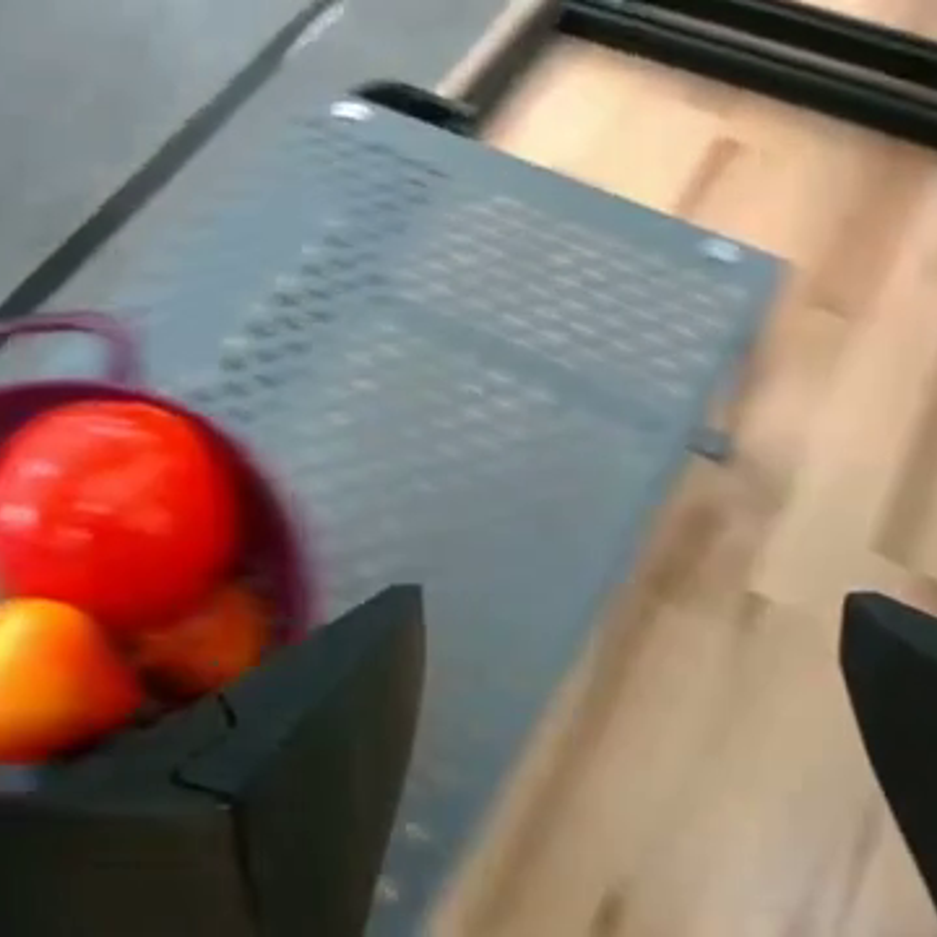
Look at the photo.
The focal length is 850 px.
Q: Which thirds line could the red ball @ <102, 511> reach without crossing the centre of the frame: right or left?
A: Left.
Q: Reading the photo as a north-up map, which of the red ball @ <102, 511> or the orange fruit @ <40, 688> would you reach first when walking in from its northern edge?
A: The red ball.
